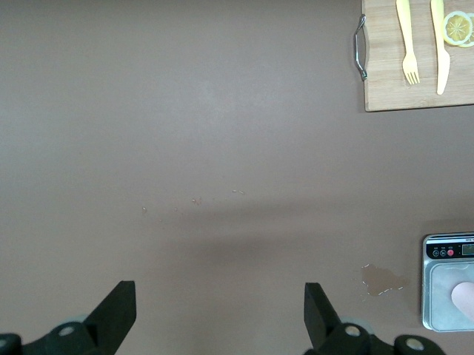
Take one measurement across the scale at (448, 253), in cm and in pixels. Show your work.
True size ~ 19.8 cm
Opposite edges: (448, 234), (448, 331)
Size in pixels = 331 - 234 = 97 px
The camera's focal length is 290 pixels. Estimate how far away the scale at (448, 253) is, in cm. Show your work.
Distance from the camera = focal length * true size / size in pixels = 290 * 19.8 / 97 = 59.2 cm
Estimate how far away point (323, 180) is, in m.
0.577
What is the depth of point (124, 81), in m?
0.556
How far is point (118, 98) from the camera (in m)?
0.560
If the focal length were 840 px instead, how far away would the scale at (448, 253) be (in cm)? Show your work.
Distance from the camera = focal length * true size / size in pixels = 840 * 19.8 / 97 = 171.5 cm
